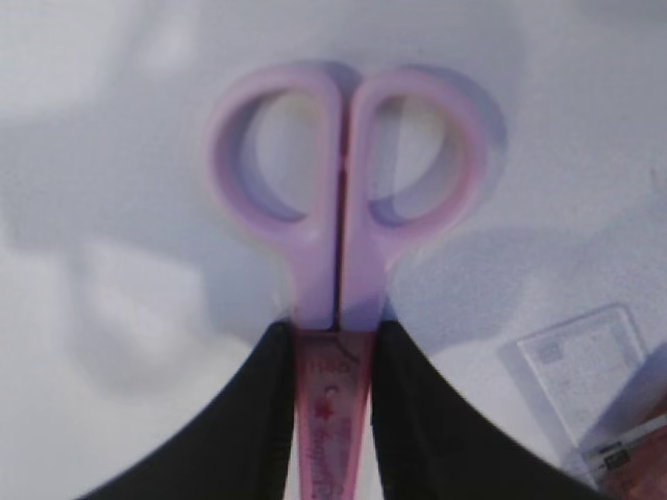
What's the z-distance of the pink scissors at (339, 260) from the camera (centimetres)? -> 10.7 centimetres.
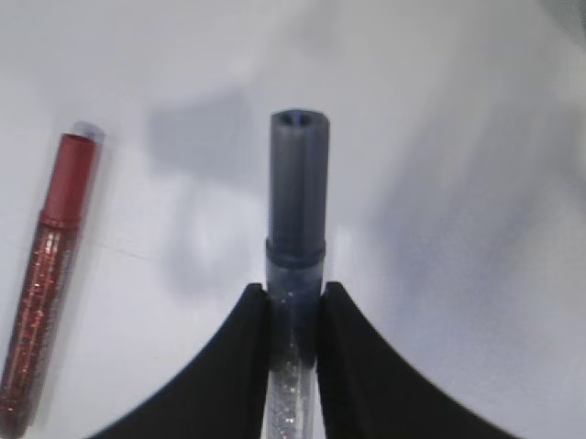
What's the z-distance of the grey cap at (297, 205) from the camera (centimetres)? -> 9.2 centimetres.
